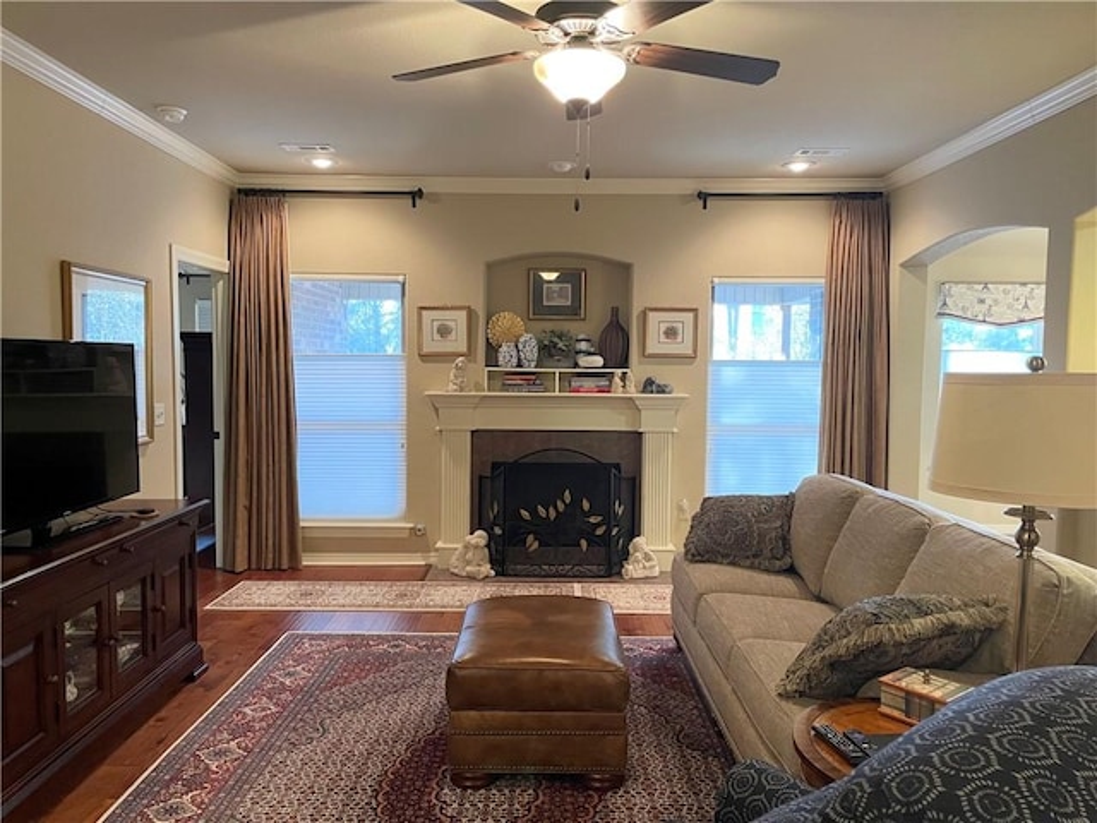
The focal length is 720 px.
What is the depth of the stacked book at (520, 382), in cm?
518.4
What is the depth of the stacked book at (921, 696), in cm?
175.3
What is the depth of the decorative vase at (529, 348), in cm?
516.8
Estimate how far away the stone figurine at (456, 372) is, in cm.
510.5
